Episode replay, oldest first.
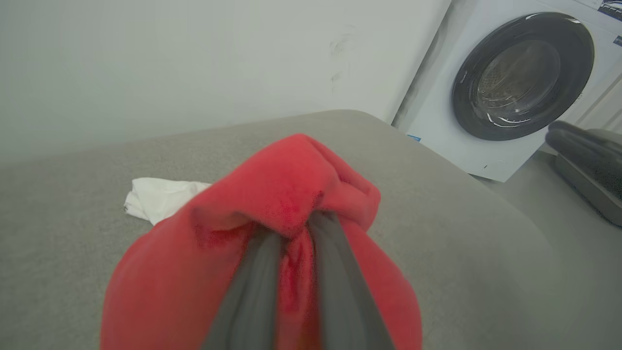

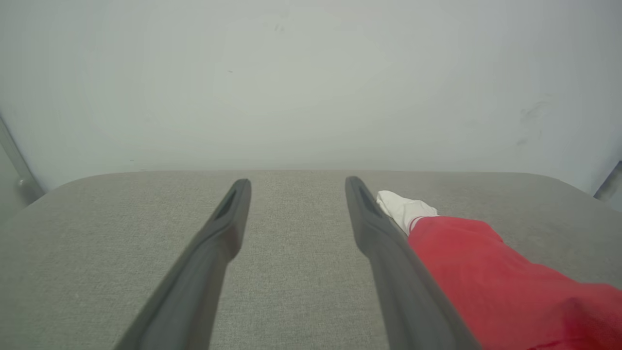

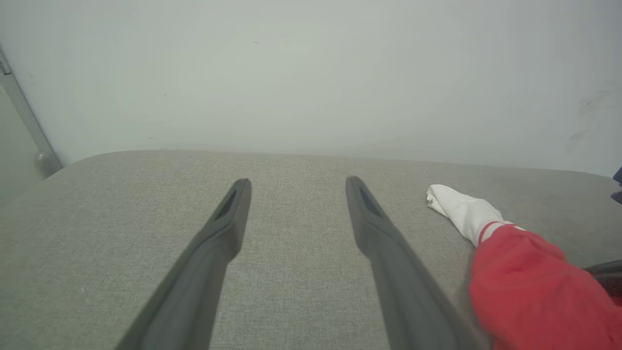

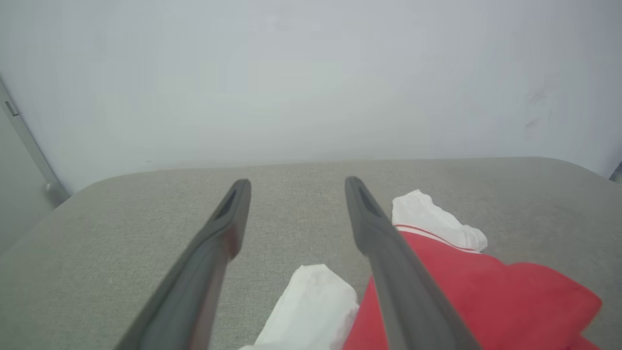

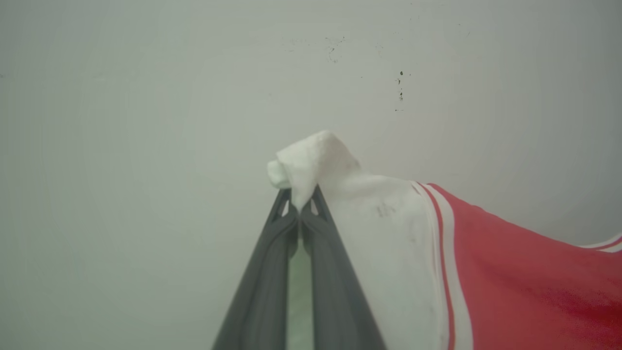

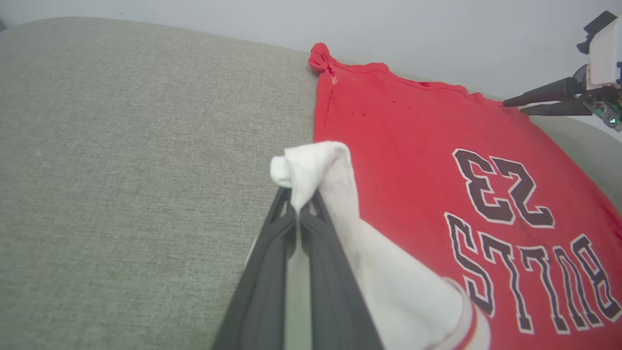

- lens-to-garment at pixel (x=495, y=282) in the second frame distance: 18.4 cm.
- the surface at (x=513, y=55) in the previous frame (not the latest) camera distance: 37.2 cm.
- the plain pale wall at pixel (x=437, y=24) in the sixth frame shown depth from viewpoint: 48.2 cm.
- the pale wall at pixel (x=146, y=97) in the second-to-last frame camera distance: 32.6 cm.
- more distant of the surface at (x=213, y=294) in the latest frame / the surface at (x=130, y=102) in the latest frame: The surface at (x=130, y=102) in the latest frame.
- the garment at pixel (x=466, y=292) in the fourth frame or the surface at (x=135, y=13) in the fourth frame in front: The garment at pixel (x=466, y=292) in the fourth frame.
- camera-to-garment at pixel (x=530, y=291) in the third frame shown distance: 16.0 cm.
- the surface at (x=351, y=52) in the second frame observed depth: 54.1 cm.
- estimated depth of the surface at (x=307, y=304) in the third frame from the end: 23.3 cm.
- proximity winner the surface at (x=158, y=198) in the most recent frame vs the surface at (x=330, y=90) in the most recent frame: The surface at (x=158, y=198) in the most recent frame.
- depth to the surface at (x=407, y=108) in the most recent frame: 28.5 cm.
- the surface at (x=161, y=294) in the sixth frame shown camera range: 12.2 cm.
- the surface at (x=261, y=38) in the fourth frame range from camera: 52.7 cm.
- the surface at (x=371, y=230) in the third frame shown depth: 7.6 cm.
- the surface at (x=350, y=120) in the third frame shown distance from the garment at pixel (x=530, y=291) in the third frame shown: 46.0 cm.
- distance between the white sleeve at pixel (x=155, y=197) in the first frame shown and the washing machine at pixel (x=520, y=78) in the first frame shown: 132.5 cm.
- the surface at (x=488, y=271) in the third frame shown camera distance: 18.9 cm.
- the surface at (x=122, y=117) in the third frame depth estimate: 55.7 cm.
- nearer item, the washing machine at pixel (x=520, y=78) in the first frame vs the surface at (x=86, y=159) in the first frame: The surface at (x=86, y=159) in the first frame.
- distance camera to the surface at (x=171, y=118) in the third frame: 56.1 cm.
